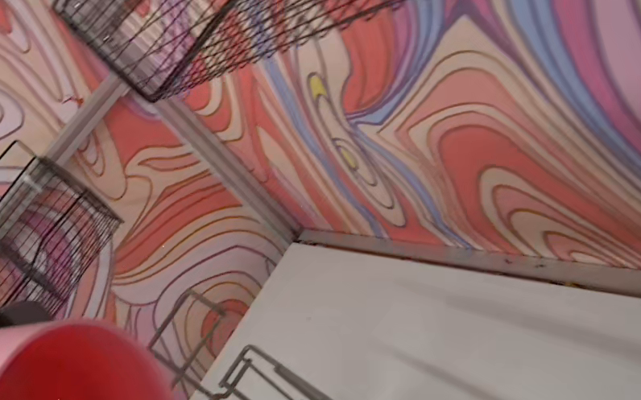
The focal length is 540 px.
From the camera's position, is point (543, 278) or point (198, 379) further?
point (198, 379)

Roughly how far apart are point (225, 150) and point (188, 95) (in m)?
0.106

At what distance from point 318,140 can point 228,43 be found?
6.32 inches

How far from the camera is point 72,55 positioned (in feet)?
2.434

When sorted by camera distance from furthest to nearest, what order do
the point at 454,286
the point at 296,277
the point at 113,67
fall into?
the point at 296,277, the point at 454,286, the point at 113,67

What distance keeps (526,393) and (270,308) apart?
0.404 m

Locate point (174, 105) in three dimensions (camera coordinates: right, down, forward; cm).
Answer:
(-23.4, -13.8, 81.6)

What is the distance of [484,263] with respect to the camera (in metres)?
0.643

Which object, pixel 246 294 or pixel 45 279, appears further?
pixel 246 294

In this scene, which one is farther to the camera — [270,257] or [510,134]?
[270,257]

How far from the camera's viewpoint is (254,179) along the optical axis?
896 millimetres

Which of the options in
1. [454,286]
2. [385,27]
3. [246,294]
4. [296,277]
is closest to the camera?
[385,27]

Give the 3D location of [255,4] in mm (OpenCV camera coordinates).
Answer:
(-72, -190, 556)

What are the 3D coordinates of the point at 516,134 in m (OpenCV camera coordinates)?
(0.156, -0.052, 0.499)

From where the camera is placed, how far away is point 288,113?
687 mm

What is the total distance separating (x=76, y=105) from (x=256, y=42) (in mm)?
324

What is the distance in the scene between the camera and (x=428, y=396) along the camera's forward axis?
0.551 m

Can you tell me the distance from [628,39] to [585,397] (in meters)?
0.251

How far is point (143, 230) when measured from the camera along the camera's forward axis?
813mm

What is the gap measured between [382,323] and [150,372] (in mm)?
507

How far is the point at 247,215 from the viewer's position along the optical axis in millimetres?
923

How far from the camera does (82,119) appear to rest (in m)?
0.732

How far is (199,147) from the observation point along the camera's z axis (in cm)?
85.4
